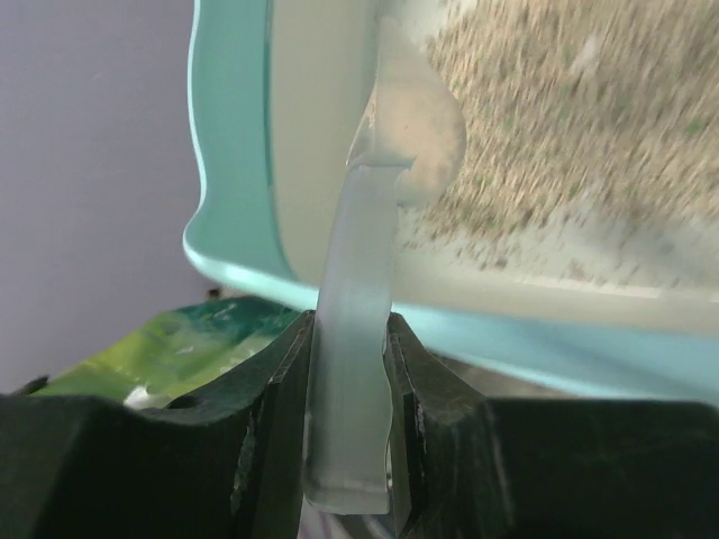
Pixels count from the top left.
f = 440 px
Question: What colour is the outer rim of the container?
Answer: The outer rim is a pale blue-green.

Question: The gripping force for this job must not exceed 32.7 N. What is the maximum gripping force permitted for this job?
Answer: 32.7 N

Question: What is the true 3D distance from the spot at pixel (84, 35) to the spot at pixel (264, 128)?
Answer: about 16.5 in

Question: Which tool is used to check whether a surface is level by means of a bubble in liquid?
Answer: A spirit level

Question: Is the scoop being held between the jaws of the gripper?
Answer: Yes, the scoop is held between the jaws of the gripper.

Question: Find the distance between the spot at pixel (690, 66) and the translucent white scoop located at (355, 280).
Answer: about 8.3 in

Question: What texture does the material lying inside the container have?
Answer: The material has a loose, granular texture.

